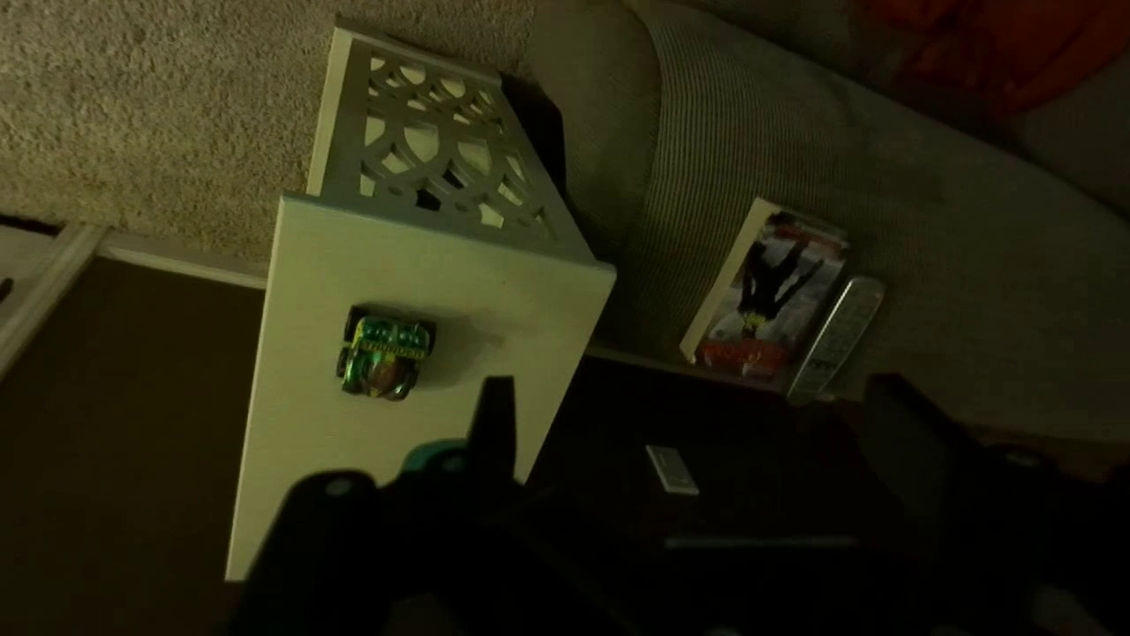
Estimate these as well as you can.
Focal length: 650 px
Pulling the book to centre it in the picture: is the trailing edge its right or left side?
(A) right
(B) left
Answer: A
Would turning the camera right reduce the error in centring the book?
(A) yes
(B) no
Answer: A
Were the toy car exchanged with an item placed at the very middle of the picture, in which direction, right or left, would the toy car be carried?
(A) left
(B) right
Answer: B
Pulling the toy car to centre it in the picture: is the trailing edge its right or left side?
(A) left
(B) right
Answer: A
